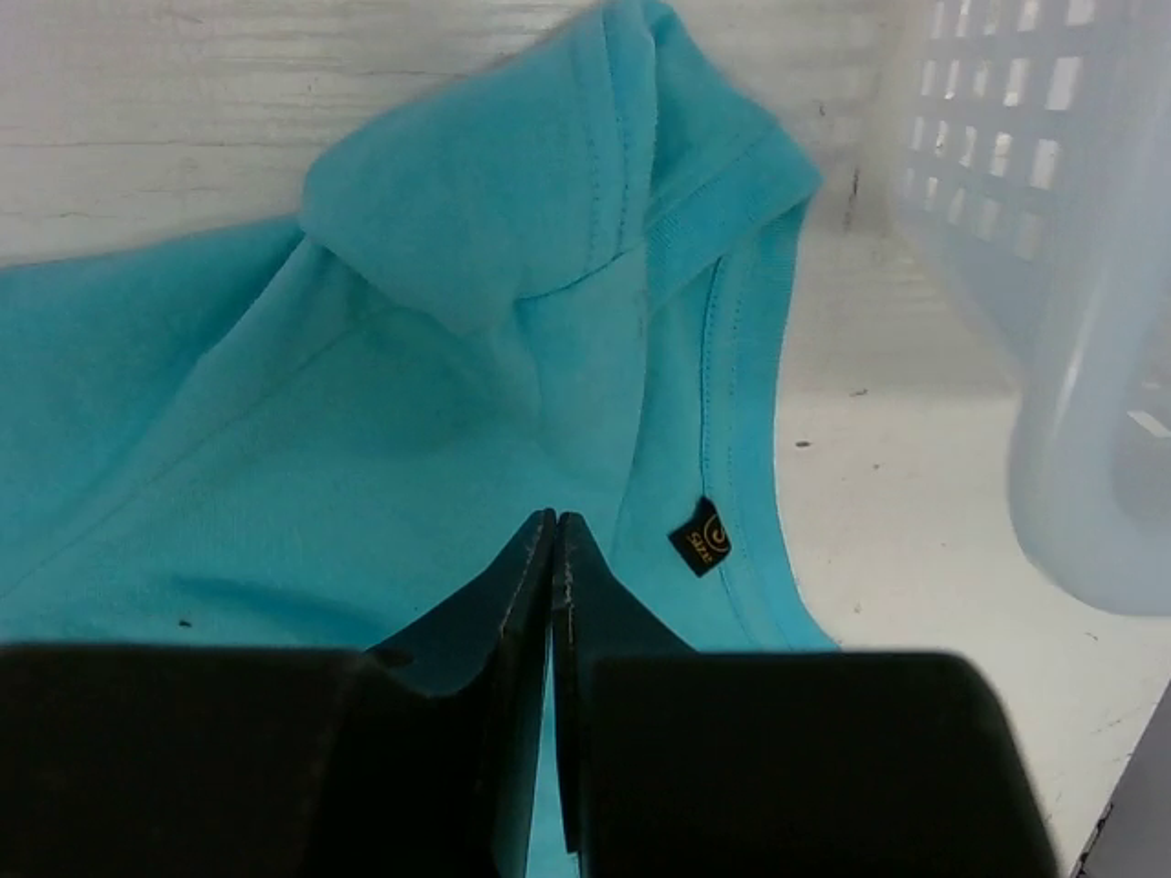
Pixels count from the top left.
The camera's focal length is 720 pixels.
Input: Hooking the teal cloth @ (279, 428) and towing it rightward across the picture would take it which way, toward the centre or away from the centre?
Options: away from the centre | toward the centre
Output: toward the centre
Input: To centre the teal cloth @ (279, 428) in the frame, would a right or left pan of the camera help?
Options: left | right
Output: left
